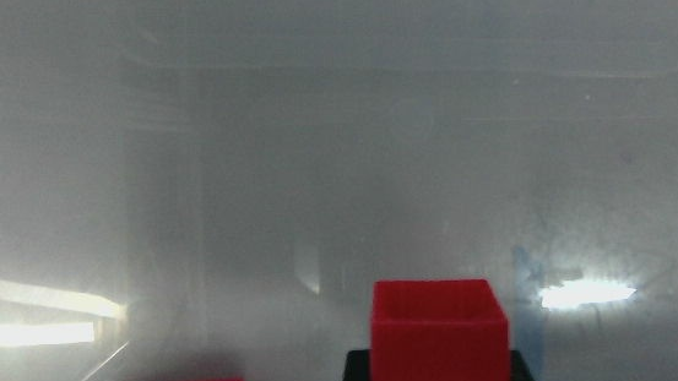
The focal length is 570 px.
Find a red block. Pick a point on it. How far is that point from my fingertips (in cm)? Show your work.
Where the fingertips would meet: at (439, 379), depth ~ 16.0 cm
Red block: at (439, 342), depth ~ 12.8 cm
Ahead = object depth - fingertip depth = 12.8 - 16.0 = -3.2 cm
Right of the fingertips ~ -0.2 cm
Down from the fingertips ~ -2.0 cm
Straight-line distance = sqrt(ahead**2 + right**2 + down**2) = sqrt((-3.2)**2 + (-0.2)**2 + (-2.0)**2) = 3.8 cm
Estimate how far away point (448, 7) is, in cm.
21.1
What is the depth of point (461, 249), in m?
0.219
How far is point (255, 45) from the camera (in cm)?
21.2
